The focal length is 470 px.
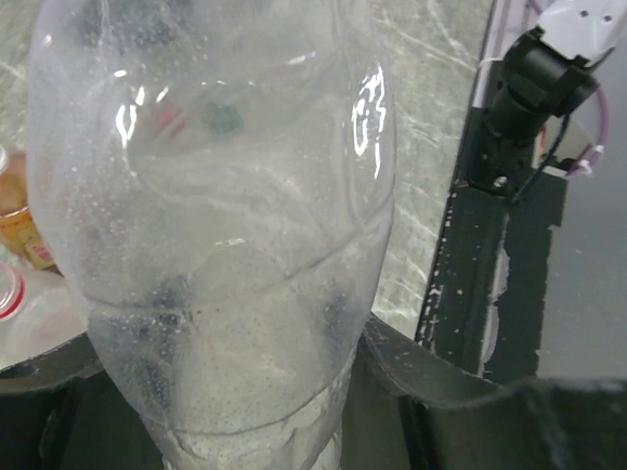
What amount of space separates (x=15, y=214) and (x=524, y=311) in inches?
18.80

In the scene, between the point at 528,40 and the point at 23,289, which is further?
the point at 528,40

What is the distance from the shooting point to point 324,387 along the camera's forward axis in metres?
0.07

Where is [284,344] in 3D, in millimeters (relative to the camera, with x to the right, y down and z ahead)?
(-4, 16, 67)

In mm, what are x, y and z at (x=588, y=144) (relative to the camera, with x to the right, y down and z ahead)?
(333, -110, 590)

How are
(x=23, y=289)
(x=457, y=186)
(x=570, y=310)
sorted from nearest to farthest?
(x=23, y=289) → (x=570, y=310) → (x=457, y=186)

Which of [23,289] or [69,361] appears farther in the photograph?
[23,289]

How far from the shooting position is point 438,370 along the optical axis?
0.270ft

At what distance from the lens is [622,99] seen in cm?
63.3

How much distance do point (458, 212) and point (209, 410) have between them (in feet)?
1.66

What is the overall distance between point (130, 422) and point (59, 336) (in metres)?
0.23

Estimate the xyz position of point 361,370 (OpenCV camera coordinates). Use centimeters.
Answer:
(0.9, 2.7, 9.4)

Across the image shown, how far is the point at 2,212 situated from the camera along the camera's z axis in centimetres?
33.4

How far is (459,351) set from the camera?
1.545 ft

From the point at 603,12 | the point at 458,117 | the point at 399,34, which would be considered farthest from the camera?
the point at 399,34

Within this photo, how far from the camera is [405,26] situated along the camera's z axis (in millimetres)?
656

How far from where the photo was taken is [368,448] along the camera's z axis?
8.6 cm

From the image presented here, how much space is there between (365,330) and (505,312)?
1.416ft

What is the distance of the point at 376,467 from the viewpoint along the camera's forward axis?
0.08 m

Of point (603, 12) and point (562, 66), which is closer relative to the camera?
point (603, 12)

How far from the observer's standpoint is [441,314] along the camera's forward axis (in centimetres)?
48.5

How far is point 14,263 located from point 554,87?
57.0 cm
